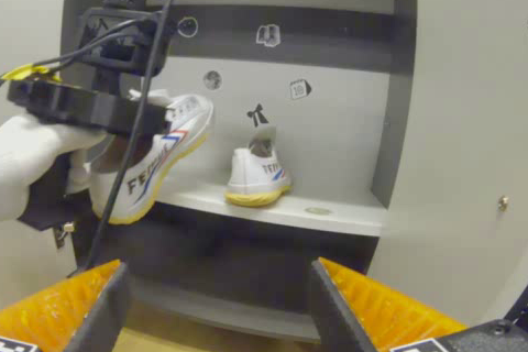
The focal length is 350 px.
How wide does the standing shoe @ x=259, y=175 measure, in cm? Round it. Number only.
7

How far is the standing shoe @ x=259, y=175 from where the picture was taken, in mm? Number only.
435

